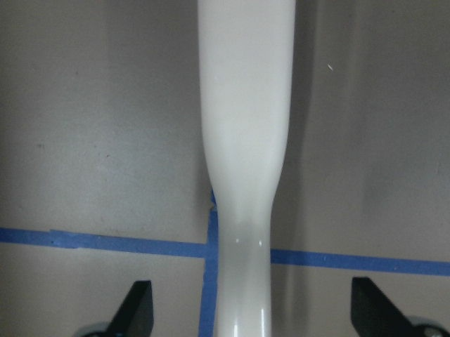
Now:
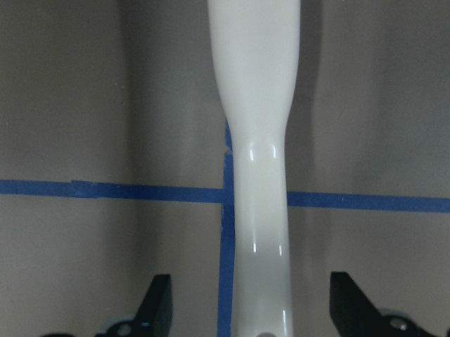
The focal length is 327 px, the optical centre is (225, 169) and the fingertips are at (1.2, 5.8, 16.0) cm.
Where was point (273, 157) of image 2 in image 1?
[259, 226]
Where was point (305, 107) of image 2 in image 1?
[292, 168]
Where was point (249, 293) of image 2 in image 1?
out of view
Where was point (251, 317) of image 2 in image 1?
out of view
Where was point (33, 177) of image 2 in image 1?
[9, 225]
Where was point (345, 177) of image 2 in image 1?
[330, 237]
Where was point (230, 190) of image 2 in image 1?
[214, 246]
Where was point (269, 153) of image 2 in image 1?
[255, 223]
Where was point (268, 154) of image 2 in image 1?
[254, 224]
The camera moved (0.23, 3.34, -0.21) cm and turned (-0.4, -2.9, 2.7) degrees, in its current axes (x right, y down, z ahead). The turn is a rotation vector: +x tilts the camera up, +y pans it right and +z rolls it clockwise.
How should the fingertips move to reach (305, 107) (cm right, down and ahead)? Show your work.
Match in image 1: (292, 168)
Lens distortion: small
Corrected for the turn = (292, 168) rotated by (0.4, 2.9, -2.7) degrees = (309, 162)
Parallax in y = 162 - 107 = 55 px
Pixels from centre = 162 - 169 = -7 px
Depth = (focal length * move down - pixels from centre * move ahead) / parallax = (327 * 3.34 - (-7) * (-0.21)) / 55 = (1092.18 - 1.47) / 55 = 1090.71 / 55 = 19.8 cm
Right of the camera = (x - centre x) * depth / focal length = (305 - 225) * 19.8 / 327 = 4.8 cm
Down from the camera = (y - centre y) * depth / focal length = (107 - 169) * 19.8 / 327 = -3.8 cm
Offset = (right, down, depth) - fingertips = (4.8, -3.8, 19.8) - (1.2, 5.8, 16.0) = (3.6, -9.6, 3.8) cm
Between the fingers? no
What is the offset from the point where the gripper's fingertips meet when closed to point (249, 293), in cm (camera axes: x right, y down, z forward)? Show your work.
Match in image 1: out of view, so can't triangulate
Depth by eye ~ 14.9 cm
Right of the camera = (x - centre x) * depth / focal length = (249 - 225) * 14.9 / 327 = 1.1 cm
Down from the camera = (y - centre y) * depth / focal length = (293 - 169) * 14.9 / 327 = 5.7 cm
Offset = (right, down, depth) - fingertips = (1.1, 5.7, 14.9) - (1.2, 5.8, 16.0) = (-0.1, -0.1, -1.1) cm
Between the fingers? yes
